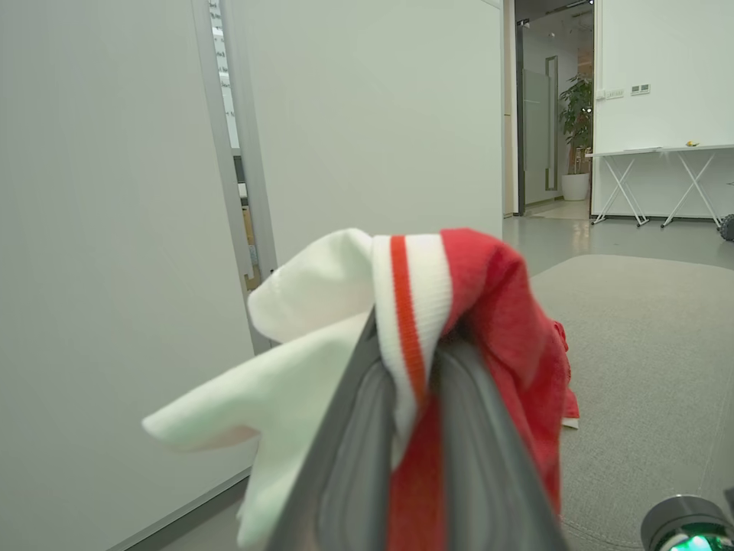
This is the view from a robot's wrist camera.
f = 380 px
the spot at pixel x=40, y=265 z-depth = 59.5 centimeters.
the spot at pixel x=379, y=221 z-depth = 101.1 centimeters.
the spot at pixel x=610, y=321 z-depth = 68.7 centimeters.
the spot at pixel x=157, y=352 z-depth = 72.0 centimeters.
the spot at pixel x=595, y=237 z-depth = 311.6 centimeters.
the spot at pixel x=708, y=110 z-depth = 262.9 centimeters.
